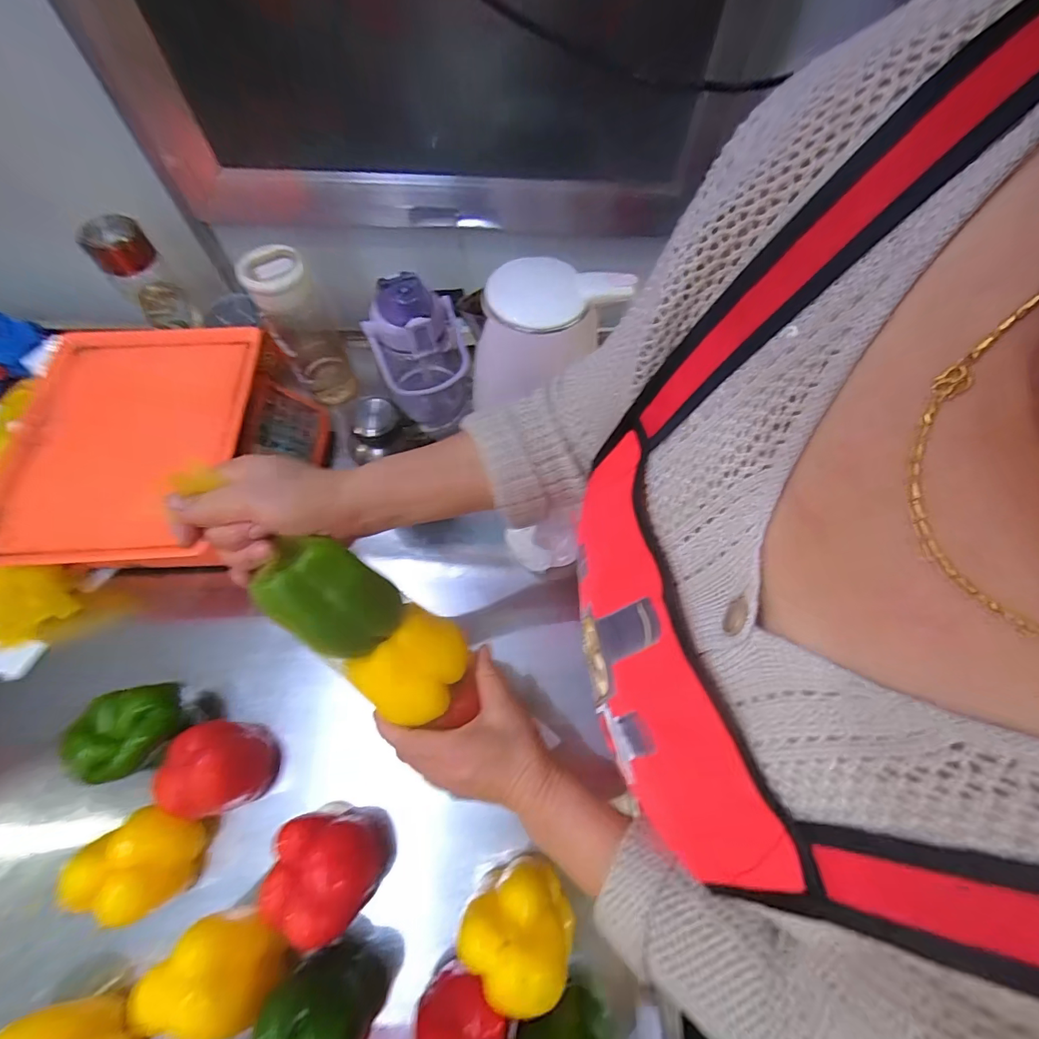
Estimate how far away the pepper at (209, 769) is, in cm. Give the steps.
Opposite edges: (155, 770), (279, 770)
Actual span ≈ 11.5 cm
Span in pixels = 279 - 155 = 124 px
Focal length ≈ 460 px
Distance = focal length * actual span / span in pixels = 460 * 11.5 / 124 = 42.7 cm
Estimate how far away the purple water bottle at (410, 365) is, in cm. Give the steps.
Opposite edges: (391, 275), (453, 432)
Actual span ≈ 21.7 cm
Span in pixels = sqrt((453 - 391)^2 + (432 - 275)^2) = 169 px
Distance = focal length * actual span / span in pixels = 460 * 21.7 / 169 = 59.1 cm
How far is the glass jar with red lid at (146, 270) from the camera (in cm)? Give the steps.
Opposite edges: (95, 217), (191, 327)
Actual span ≈ 18.3 cm
Span in pixels = sqrt((191 - 95)^2 + (327 - 217)^2) = 146 px
Distance = focal length * actual span / span in pixels = 460 * 18.3 / 146 = 57.7 cm
